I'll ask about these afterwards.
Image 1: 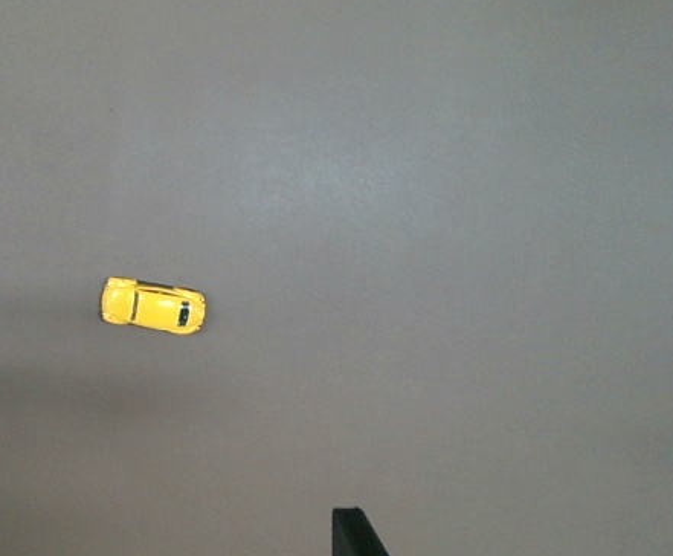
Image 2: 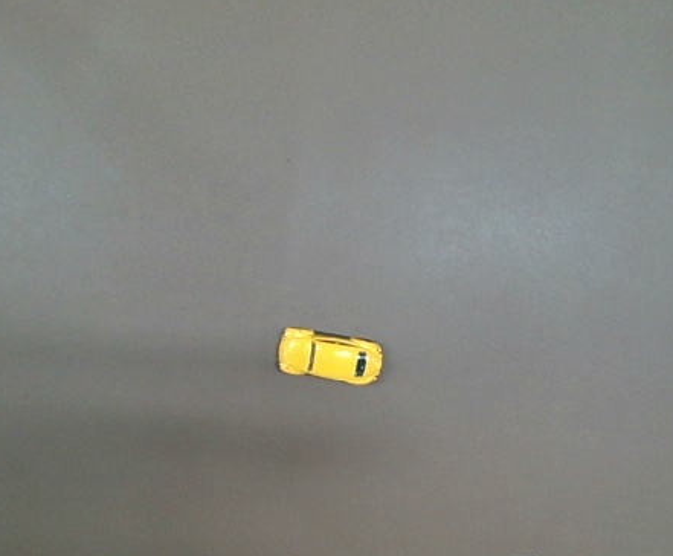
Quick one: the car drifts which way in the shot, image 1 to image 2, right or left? right
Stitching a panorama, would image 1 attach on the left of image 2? no
